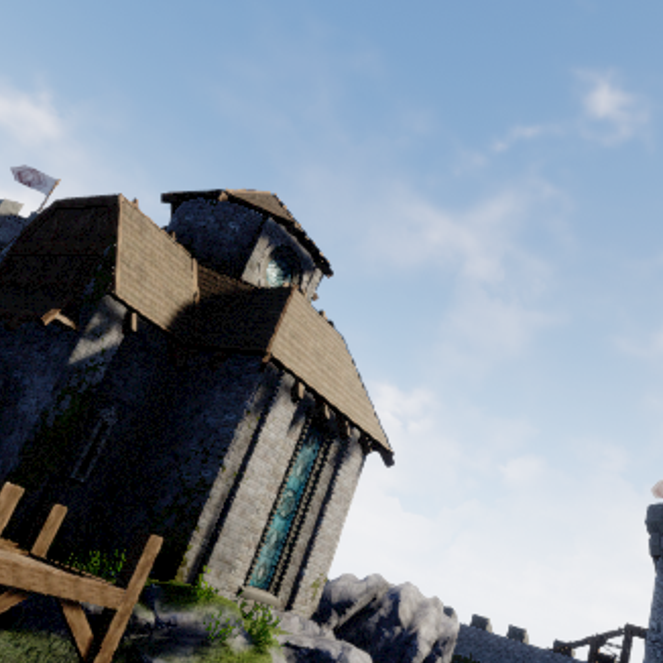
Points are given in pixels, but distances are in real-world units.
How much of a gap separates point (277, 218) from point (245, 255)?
1.71 metres

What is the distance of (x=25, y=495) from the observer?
15.2 meters

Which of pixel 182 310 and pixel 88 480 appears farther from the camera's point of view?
pixel 182 310

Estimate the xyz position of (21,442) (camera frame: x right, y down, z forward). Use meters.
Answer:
(-6.73, 2.50, 15.20)

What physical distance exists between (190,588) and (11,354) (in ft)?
25.3

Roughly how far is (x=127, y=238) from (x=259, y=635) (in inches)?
415

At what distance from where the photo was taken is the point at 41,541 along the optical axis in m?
14.0

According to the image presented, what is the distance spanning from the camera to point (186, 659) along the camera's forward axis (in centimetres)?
1237

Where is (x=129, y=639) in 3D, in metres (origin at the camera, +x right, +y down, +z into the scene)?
(-3.73, 5.84, 12.56)

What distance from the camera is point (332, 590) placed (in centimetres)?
1990

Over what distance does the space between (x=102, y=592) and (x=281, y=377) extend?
709 cm

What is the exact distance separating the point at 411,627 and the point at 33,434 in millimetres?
12361

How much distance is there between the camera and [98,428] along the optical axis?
1671cm

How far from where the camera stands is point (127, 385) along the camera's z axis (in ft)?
57.1

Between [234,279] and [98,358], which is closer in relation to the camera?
[98,358]

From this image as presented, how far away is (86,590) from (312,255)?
1473 cm

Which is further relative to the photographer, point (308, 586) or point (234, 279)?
point (234, 279)

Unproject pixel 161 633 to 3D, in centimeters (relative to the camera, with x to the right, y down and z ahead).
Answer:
(-321, 587, 1282)

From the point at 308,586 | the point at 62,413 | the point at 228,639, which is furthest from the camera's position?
the point at 308,586

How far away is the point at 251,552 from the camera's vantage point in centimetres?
1696

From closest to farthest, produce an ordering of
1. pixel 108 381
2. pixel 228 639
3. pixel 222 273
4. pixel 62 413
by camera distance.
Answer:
pixel 228 639 < pixel 62 413 < pixel 108 381 < pixel 222 273

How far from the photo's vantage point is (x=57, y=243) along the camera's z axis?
19104 mm

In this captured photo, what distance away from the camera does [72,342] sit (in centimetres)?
1621
